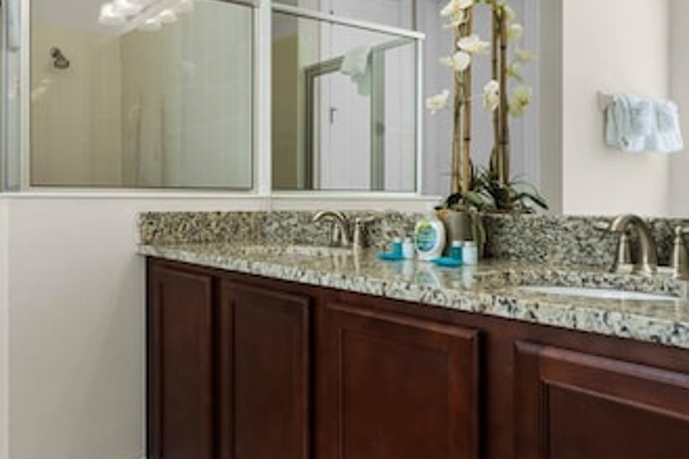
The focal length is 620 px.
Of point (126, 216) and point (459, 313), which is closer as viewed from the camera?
point (459, 313)

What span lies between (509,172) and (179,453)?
1.33 metres

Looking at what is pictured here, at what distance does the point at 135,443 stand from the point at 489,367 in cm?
154

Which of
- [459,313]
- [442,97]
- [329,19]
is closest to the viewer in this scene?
[459,313]

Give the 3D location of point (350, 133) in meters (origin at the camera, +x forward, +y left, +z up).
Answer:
(2.22, -0.01, 0.34)

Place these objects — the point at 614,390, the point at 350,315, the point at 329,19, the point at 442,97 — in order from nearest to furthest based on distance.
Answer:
the point at 614,390, the point at 350,315, the point at 442,97, the point at 329,19

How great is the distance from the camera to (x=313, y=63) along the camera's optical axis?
2.32 m

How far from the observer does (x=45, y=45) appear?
6.81ft

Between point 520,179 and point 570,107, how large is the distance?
211mm

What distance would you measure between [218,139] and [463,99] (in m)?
1.15

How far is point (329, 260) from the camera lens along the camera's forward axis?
1670mm

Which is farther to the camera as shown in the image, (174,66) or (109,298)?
(174,66)

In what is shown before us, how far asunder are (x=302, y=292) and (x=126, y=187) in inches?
41.1

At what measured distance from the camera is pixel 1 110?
2120 mm

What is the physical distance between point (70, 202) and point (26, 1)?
2.37 ft

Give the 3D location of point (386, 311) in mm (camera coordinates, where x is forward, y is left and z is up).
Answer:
(1262, -75, -160)

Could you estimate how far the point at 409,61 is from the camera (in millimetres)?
1910

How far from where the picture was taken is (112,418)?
2086 mm

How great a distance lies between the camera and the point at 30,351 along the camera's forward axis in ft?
6.22

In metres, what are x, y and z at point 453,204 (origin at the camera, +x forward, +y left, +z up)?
(1.77, -0.29, 0.07)

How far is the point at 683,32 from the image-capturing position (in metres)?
1.35

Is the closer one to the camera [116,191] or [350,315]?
[350,315]

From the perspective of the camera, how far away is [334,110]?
2.30 metres
